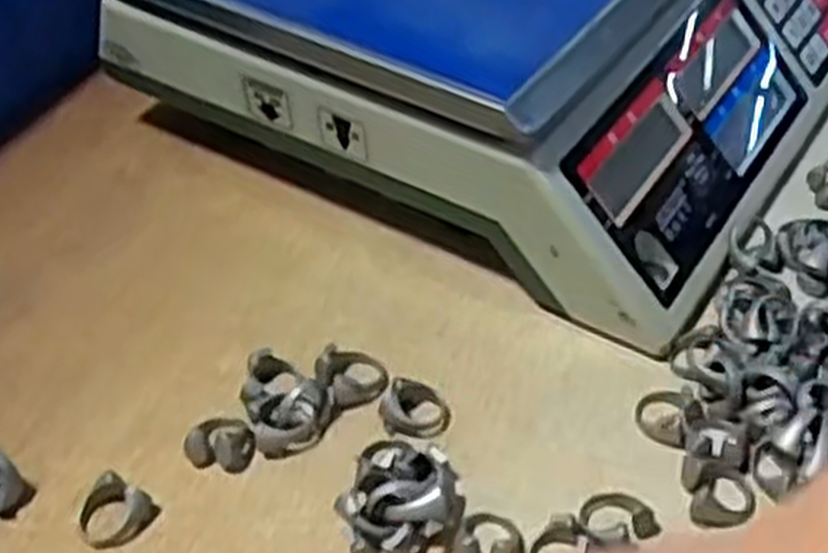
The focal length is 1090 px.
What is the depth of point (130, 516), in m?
0.37
